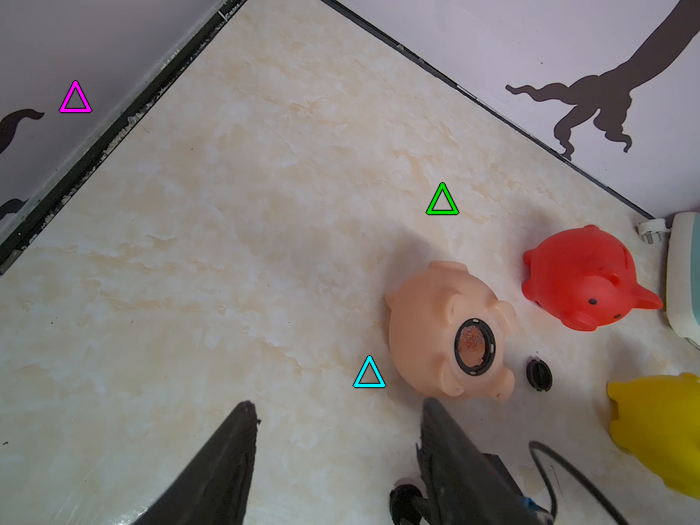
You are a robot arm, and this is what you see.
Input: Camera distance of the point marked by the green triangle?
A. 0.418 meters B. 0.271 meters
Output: A
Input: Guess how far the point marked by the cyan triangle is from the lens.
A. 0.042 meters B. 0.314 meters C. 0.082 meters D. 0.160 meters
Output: B
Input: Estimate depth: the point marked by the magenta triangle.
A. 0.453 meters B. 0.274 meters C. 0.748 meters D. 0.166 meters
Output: B
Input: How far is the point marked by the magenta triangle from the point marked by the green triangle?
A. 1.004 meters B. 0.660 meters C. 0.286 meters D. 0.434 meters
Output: D
